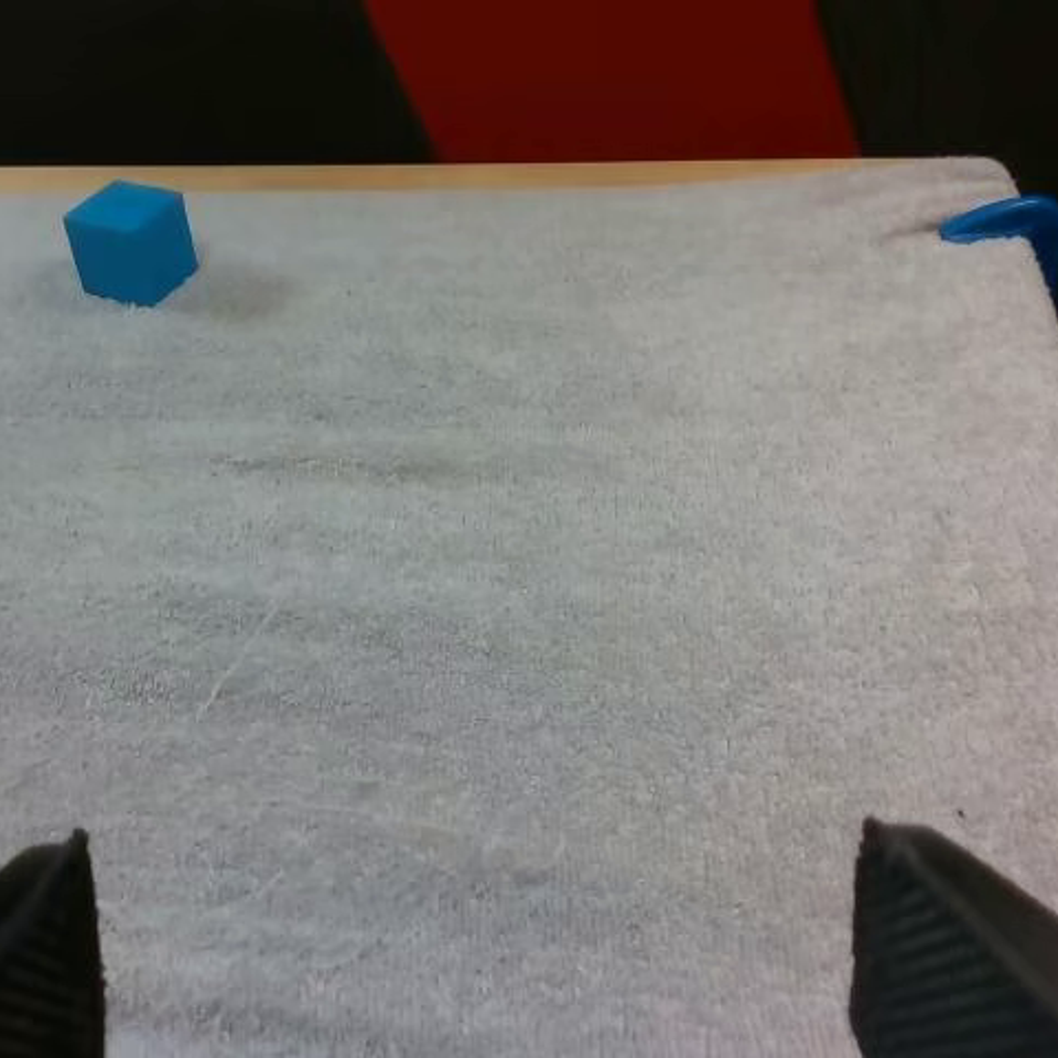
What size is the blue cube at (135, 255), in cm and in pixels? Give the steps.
Physical size ~ 6.2 cm
Edge pixels: (115, 181), (148, 304)
Apparent size = sqrt((148 - 115)**2 + (304 - 181)**2) = 127 px
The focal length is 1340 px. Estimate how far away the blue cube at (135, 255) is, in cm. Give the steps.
Distance = focal length * physical size / apparent size = 1340 * 6.2 / 127 = 65.4 cm
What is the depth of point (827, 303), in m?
0.589
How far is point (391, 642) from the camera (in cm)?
45.7
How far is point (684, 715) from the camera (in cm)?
42.5
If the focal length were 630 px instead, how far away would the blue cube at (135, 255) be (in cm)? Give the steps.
Distance = focal length * physical size / apparent size = 630 * 6.2 / 127 = 30.8 cm
